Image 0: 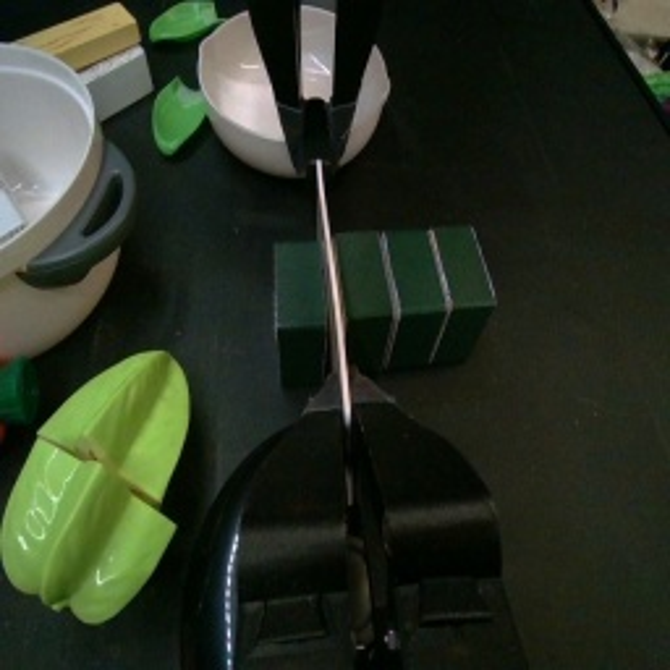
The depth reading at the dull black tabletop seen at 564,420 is 0.209 m.
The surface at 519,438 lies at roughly 0.203 m from the camera.
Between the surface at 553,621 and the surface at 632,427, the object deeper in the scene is the surface at 632,427.
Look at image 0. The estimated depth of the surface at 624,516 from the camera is 0.192 m.
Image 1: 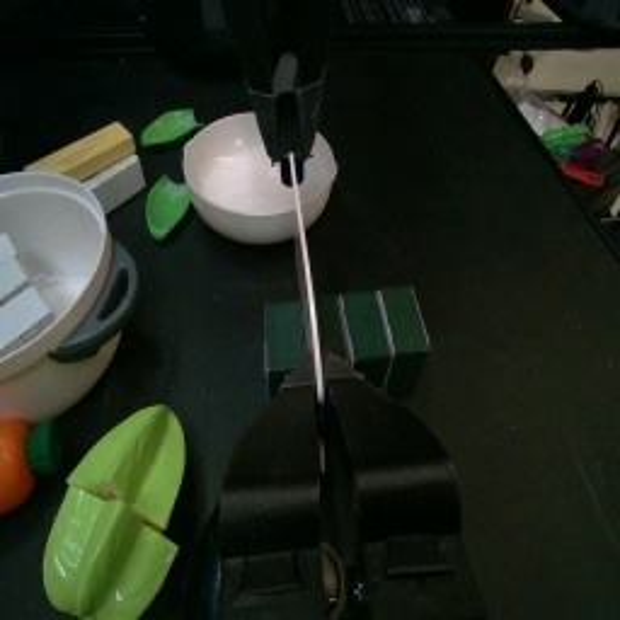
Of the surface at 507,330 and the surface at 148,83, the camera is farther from the surface at 148,83.
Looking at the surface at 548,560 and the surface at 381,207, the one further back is the surface at 381,207.
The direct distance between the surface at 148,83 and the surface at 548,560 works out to 0.511 m.
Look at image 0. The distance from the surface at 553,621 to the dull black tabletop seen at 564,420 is 0.074 m.
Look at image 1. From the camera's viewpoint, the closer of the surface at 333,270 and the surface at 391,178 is the surface at 333,270.
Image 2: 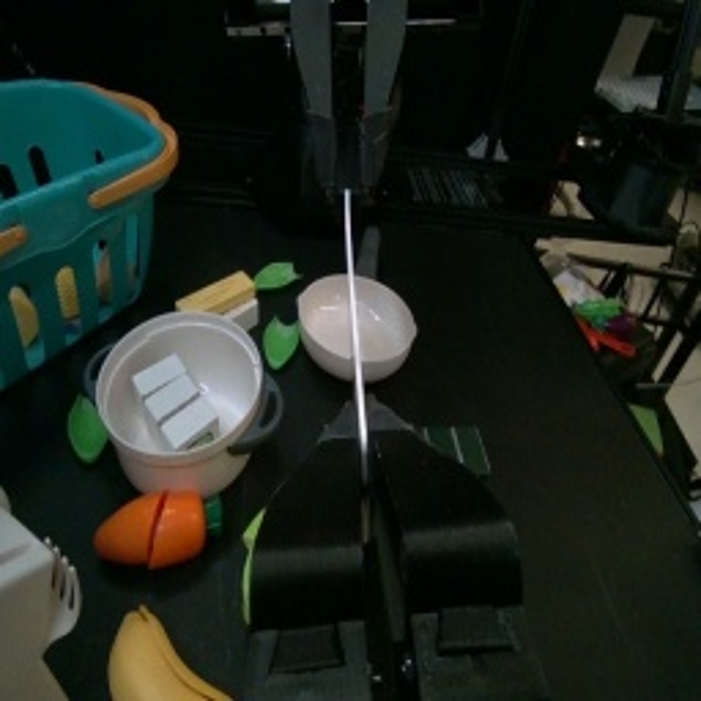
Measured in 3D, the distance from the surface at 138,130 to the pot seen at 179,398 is 0.234 m.
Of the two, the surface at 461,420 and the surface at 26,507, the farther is the surface at 461,420.
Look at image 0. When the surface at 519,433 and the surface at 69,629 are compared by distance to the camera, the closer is the surface at 69,629.
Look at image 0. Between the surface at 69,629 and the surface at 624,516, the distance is 0.241 m.
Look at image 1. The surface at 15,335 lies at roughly 0.213 m from the camera.
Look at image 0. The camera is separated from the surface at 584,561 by 0.182 m.
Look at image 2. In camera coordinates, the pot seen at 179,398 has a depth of 0.339 m.
